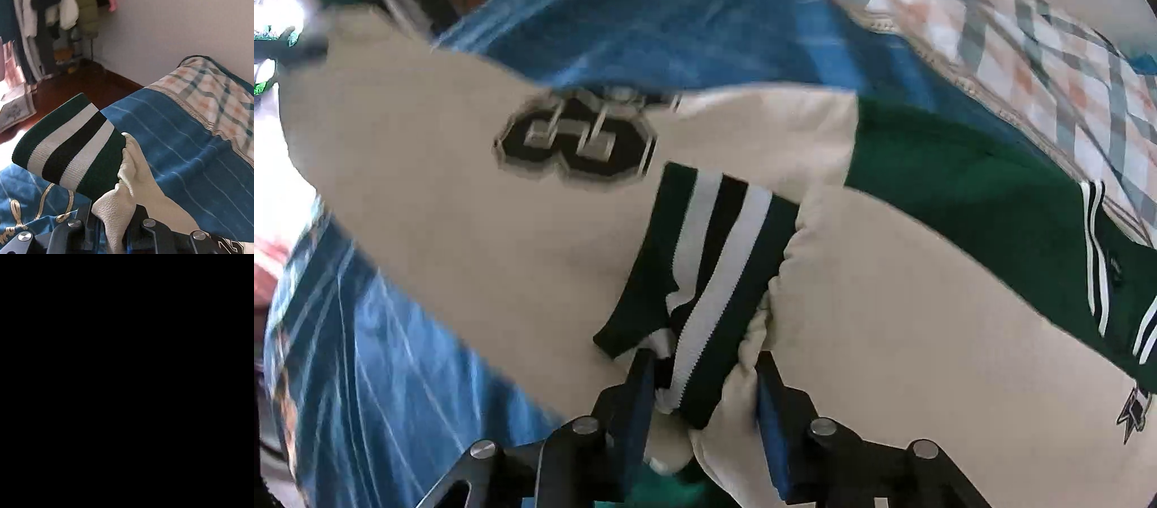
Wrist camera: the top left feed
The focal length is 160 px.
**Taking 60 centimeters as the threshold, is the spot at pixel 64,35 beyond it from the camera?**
Yes.

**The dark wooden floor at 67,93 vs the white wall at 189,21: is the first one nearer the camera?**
No.

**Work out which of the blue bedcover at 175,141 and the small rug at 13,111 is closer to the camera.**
The blue bedcover is in front.

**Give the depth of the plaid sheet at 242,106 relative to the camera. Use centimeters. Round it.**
It's about 55 centimeters away.

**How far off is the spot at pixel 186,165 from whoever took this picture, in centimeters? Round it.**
About 33 centimeters from the camera.

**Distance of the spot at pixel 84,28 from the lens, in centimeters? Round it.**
Roughly 87 centimeters.

